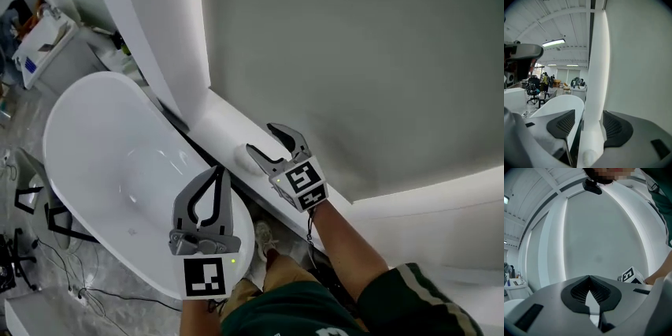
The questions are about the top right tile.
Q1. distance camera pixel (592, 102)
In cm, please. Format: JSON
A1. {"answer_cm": 44.4}

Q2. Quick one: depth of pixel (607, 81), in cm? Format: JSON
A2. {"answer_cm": 42.4}

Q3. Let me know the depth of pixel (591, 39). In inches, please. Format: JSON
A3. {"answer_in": 63.0}

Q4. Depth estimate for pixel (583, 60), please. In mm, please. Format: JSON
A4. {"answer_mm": 3891}

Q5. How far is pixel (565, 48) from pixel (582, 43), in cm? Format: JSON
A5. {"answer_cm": 106.5}

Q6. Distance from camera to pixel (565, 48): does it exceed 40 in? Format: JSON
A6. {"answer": true}

